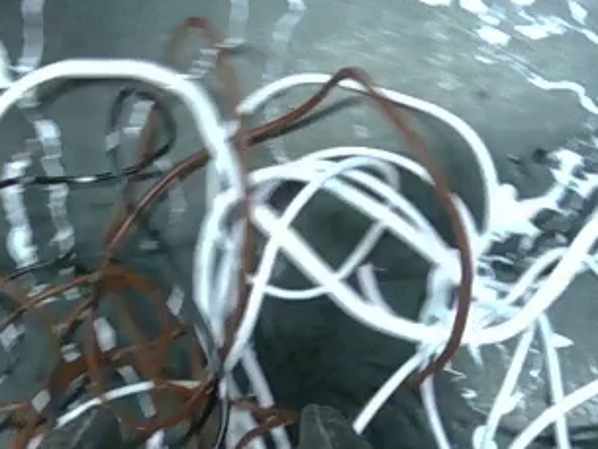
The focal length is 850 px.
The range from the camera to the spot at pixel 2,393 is 20 cm.
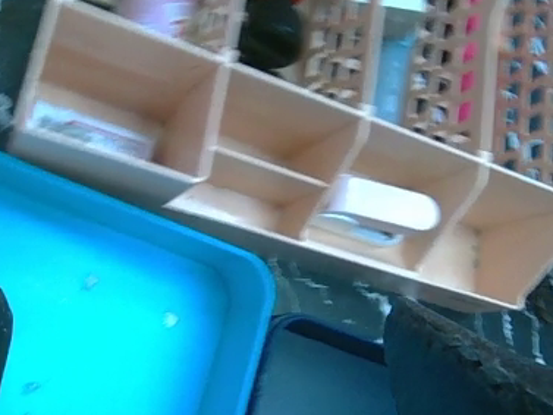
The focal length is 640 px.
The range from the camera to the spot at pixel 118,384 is 33 cm.
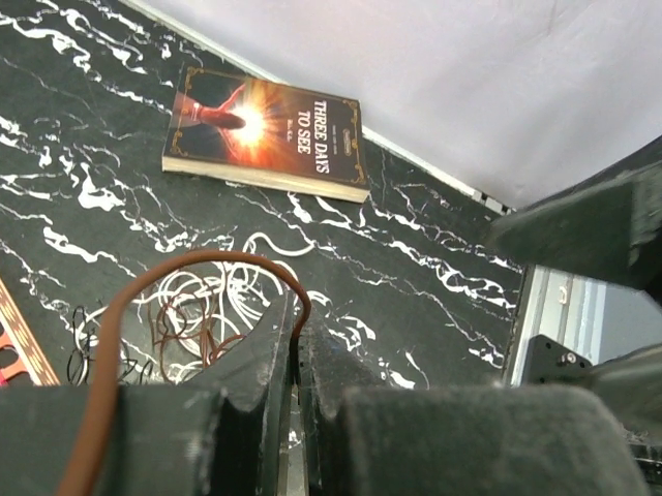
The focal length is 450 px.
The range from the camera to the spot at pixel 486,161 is 56 cm.
